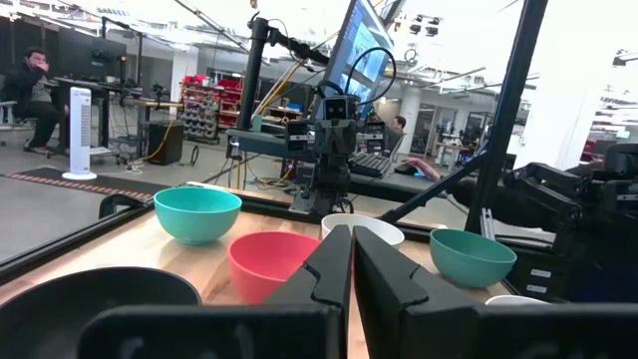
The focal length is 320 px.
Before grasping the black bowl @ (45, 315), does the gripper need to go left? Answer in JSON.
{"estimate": true}

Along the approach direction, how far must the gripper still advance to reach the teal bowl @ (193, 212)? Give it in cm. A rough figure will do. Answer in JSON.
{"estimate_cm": 29}

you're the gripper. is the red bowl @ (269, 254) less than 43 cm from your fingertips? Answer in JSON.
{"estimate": true}

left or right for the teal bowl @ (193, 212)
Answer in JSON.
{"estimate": "left"}

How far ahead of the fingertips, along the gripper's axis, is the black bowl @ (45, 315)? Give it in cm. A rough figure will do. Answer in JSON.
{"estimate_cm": 11}

